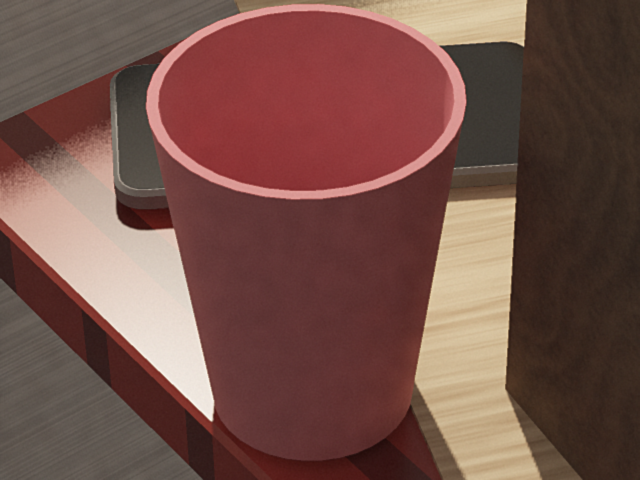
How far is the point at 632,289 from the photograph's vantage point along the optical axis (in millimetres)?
578

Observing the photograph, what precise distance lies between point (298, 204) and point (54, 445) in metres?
0.715

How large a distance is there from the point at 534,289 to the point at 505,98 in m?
0.144

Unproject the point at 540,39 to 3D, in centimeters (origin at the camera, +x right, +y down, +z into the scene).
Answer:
(5.5, -5.0, 57.9)

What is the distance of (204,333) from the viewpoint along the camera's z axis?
0.633 m

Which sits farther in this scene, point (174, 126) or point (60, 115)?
point (60, 115)

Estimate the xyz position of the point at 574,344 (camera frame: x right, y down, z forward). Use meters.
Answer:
(0.068, 0.028, 0.618)

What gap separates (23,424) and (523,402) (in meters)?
0.617

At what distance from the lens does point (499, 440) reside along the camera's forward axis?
2.143 ft

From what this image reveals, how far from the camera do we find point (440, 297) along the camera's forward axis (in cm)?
69.9

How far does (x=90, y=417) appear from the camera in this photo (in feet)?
4.159

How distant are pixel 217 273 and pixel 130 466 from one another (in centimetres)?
72.5

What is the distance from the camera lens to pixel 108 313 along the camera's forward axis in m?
0.698

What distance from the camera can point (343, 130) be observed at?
0.649 meters

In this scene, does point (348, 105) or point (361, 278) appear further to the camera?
point (348, 105)

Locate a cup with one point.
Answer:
(308, 262)

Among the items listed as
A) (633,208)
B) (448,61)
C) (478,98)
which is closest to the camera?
(633,208)

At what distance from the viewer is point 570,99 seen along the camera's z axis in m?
0.575
